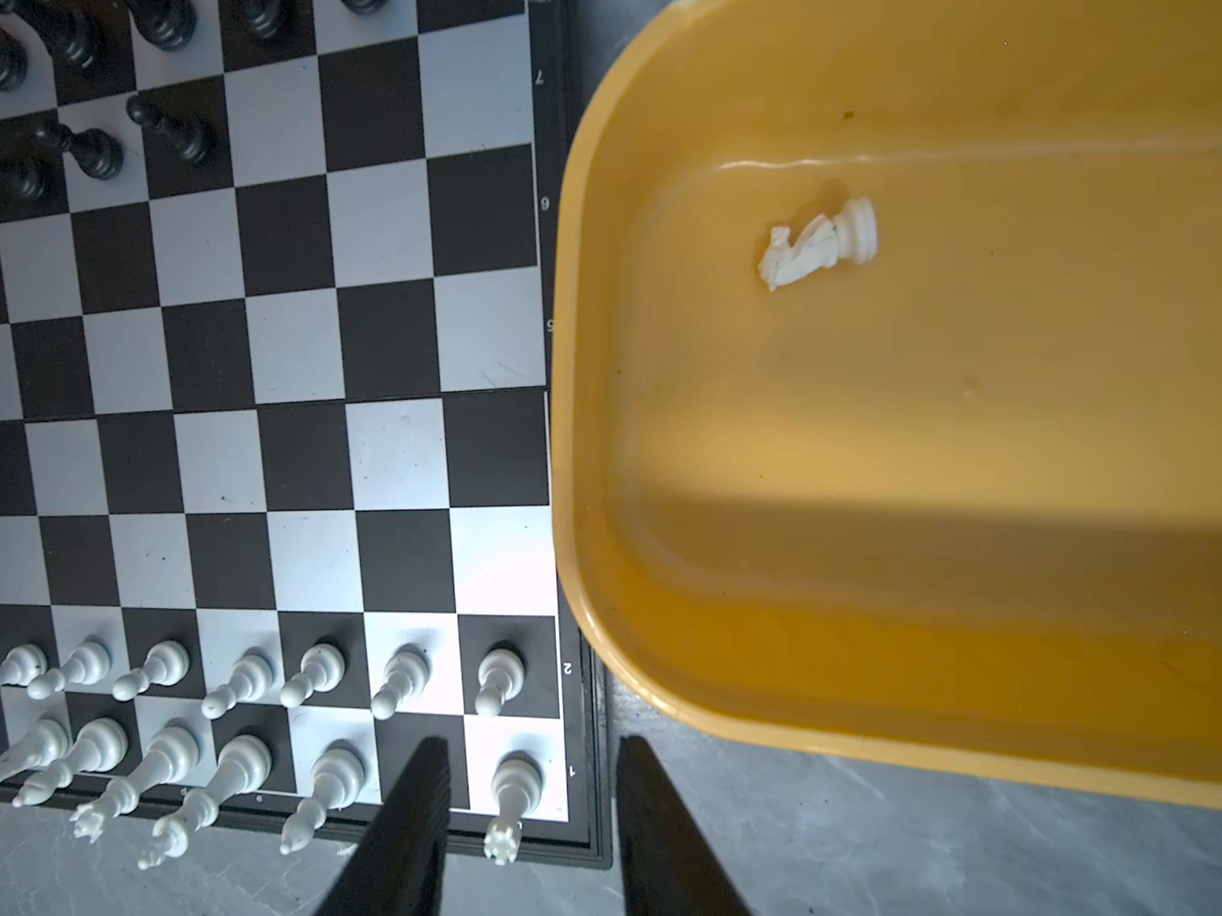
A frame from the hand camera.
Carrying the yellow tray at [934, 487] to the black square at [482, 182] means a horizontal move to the left in the frame.
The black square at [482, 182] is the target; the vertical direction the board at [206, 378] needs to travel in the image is up.
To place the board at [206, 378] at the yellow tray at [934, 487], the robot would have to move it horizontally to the right in the image.
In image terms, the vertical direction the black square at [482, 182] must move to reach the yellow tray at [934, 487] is down.
